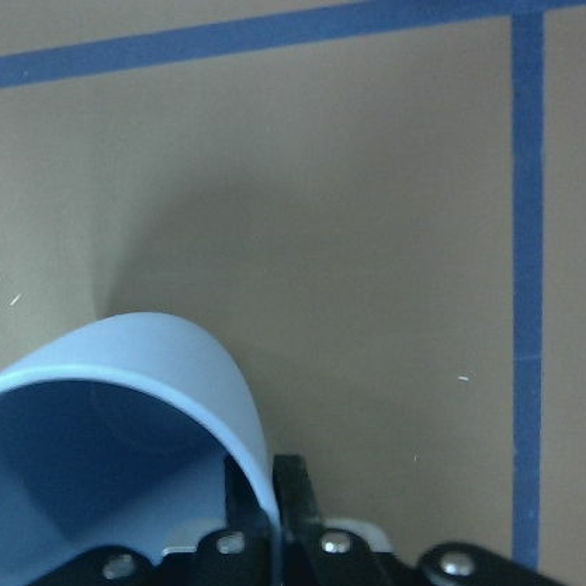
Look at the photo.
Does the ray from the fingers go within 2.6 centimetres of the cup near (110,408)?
No.

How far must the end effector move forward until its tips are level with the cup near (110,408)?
3.2 inches.

